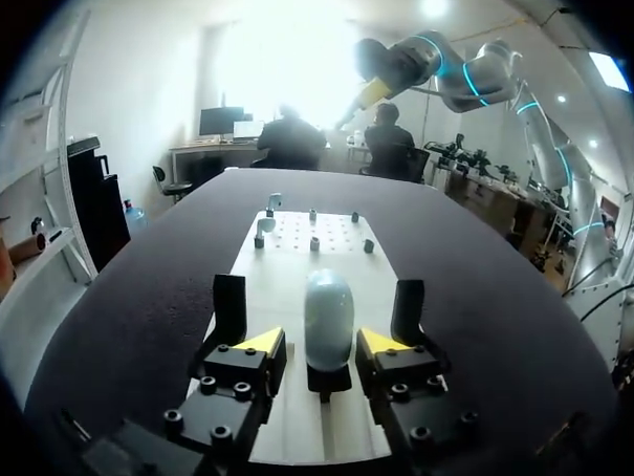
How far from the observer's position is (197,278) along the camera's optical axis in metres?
0.186

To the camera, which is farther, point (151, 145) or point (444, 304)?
point (151, 145)

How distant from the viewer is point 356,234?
0.277 m

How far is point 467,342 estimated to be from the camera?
0.441ft

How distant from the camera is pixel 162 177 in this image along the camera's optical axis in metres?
1.386

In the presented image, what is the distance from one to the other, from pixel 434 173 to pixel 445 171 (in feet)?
0.791

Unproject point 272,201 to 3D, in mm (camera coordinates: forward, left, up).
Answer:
(292, 60, 49)

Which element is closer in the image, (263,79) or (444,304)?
(444,304)

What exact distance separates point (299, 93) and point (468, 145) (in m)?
2.186

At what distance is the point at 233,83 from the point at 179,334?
9.980ft

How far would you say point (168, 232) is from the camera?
0.855ft

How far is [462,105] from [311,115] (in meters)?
2.407

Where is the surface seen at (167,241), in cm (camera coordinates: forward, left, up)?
(23.7, 19.3, -0.3)

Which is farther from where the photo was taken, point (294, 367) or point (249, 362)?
point (294, 367)

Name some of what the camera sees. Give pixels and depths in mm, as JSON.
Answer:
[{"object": "case", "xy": [329, 310], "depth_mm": 95}]

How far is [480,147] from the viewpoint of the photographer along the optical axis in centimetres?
208.4

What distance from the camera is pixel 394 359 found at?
0.070m

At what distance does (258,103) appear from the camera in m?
2.302
